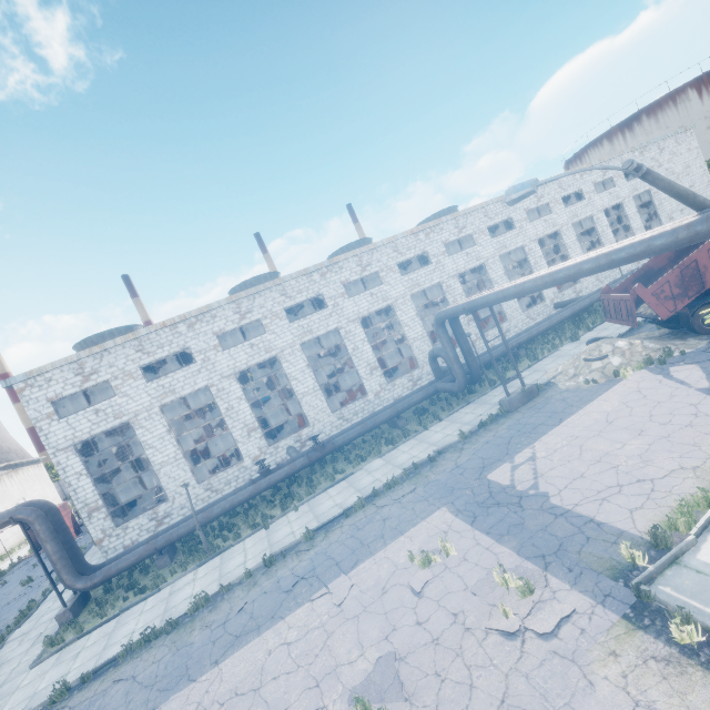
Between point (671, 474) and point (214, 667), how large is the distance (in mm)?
12191

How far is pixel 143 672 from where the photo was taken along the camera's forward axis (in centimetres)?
991

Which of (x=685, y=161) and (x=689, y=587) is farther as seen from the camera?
(x=685, y=161)

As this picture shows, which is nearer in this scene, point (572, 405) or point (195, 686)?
point (195, 686)

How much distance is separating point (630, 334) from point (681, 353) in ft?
17.8

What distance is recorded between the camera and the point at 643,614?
19.3 feet

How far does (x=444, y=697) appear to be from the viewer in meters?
5.99

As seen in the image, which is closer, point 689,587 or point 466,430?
point 689,587

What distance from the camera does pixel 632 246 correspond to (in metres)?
9.12

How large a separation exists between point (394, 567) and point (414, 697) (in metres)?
3.38

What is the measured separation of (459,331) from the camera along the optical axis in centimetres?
1883

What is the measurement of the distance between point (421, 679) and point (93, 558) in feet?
81.0

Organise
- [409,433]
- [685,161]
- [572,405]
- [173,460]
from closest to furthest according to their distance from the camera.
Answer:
[572,405], [409,433], [173,460], [685,161]

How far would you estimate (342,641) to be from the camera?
26.2 feet

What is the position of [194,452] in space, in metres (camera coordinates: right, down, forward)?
(-15.14, 9.17, 33.53)

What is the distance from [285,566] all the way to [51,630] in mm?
11879

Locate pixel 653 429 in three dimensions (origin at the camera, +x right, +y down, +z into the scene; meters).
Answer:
(8.73, 2.19, 10.37)

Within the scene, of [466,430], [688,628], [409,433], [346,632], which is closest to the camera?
[688,628]

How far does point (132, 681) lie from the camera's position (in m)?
9.76

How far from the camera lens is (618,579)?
21.7 feet

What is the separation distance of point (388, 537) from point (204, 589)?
728cm

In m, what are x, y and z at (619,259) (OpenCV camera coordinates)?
(7.07, -2.56, 9.48)

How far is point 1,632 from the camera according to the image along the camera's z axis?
1722cm
